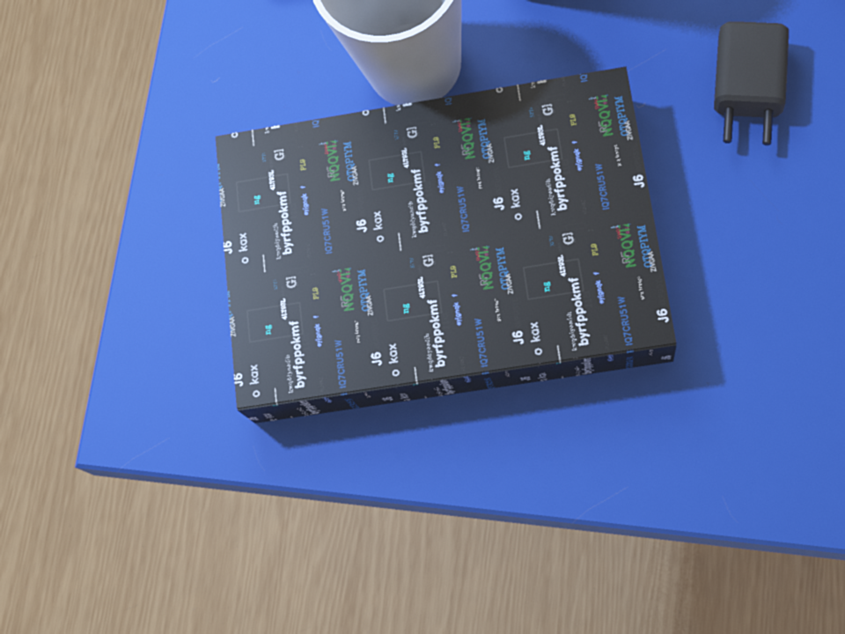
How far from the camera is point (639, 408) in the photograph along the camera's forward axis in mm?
627

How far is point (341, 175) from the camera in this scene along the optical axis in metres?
0.646

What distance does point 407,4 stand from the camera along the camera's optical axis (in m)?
0.681

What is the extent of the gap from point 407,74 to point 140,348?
19.5 centimetres

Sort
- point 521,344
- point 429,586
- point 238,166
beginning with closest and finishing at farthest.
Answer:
point 521,344, point 238,166, point 429,586

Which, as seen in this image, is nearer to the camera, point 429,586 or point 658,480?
point 658,480

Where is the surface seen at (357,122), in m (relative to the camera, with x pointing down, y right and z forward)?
(-0.097, -0.032, 0.652)

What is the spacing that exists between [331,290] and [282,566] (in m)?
0.864

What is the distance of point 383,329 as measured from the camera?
62.1 cm

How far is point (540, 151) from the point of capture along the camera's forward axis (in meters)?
0.635

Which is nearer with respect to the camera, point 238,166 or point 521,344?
point 521,344

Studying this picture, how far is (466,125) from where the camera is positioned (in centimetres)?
64.4

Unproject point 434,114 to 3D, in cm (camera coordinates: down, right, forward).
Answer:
(-10.0, 0.6, 64.8)

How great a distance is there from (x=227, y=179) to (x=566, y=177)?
0.168 meters

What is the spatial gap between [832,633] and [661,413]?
0.827 meters

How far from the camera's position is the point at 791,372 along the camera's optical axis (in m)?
0.622

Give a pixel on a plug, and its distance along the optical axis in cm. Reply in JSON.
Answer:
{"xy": [751, 73], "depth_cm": 64.2}

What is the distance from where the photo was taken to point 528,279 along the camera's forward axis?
618 millimetres
